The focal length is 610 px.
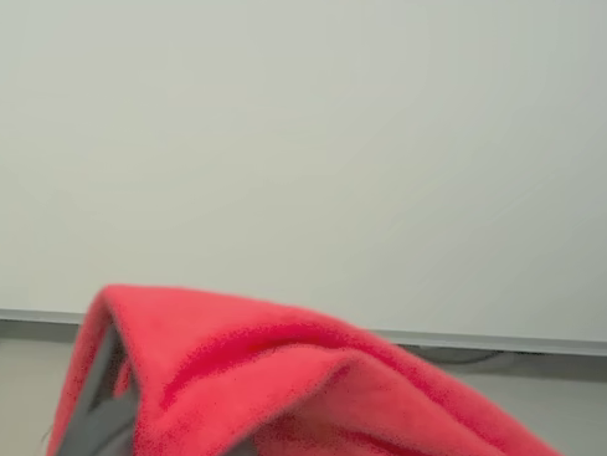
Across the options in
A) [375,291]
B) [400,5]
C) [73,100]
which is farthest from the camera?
[375,291]

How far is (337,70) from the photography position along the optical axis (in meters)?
0.60

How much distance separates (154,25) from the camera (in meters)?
0.60

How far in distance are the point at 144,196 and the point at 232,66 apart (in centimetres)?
18.9

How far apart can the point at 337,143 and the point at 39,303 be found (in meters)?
0.49

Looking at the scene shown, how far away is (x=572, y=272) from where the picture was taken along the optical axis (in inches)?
26.90

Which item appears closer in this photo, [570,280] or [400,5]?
[400,5]

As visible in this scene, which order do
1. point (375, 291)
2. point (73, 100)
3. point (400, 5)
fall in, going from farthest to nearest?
point (375, 291)
point (73, 100)
point (400, 5)

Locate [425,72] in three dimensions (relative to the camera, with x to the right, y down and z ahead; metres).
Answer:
(0.103, -0.137, 0.594)

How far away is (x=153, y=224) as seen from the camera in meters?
0.72

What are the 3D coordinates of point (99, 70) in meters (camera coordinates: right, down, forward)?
(-0.214, -0.168, 0.628)

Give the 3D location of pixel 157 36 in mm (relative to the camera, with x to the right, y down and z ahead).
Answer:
(-145, -190, 603)

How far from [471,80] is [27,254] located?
574mm

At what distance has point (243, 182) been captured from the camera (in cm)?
67.7

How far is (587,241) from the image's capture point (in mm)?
662

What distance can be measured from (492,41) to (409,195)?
0.16 meters

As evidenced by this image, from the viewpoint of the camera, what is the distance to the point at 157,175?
0.69m

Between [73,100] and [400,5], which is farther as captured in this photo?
[73,100]

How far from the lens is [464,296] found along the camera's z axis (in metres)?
0.72

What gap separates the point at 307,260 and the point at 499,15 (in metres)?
0.30

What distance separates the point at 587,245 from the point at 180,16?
455 mm

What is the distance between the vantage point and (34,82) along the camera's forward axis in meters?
0.64
